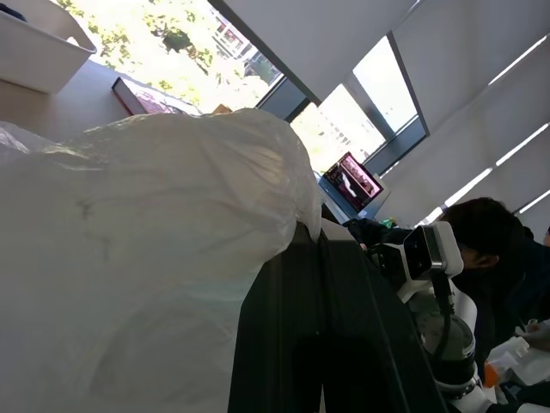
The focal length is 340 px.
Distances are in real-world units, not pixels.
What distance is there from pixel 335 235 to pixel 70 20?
1.928 ft

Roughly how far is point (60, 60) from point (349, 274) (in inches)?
21.18

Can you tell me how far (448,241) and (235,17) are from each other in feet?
2.880

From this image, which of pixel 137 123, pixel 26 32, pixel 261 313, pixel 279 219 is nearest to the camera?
pixel 261 313

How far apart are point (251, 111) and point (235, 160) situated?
21 millimetres

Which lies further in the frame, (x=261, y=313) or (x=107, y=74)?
(x=107, y=74)

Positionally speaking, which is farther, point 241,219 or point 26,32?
point 26,32

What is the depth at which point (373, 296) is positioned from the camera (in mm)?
64

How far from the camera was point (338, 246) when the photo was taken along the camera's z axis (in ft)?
0.247

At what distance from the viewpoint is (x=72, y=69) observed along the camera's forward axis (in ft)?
1.561

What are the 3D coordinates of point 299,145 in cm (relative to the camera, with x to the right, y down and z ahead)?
(0.8, -1.9, 10.7)

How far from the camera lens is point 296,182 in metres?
0.095

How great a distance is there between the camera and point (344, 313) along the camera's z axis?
0.059 m

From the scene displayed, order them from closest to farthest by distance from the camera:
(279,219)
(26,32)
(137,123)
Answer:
1. (279,219)
2. (137,123)
3. (26,32)

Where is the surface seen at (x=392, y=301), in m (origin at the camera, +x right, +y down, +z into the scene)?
(0.022, 0.018, 0.063)

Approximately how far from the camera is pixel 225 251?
0.317 ft

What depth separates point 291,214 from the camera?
0.090 metres

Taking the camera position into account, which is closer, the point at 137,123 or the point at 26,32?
the point at 137,123

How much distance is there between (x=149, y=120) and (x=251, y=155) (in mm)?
47

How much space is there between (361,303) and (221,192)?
0.182 feet

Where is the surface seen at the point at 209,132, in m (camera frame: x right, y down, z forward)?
(-0.022, -0.025, 0.112)

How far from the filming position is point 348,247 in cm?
7.6

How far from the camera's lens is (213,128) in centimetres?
11.3
